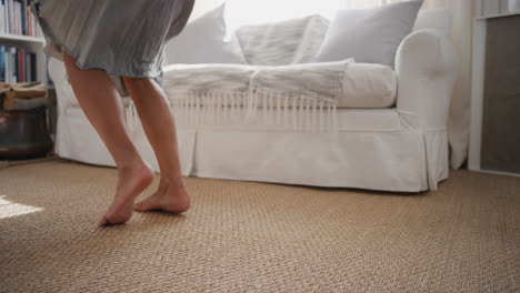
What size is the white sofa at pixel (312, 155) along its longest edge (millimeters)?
~1549 mm
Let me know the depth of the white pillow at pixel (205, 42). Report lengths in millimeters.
~3511 mm
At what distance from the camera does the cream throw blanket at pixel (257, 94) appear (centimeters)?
~272.8 cm
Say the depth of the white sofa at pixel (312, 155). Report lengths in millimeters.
~2663 mm
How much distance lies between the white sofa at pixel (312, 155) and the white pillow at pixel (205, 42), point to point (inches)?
~45.2 in
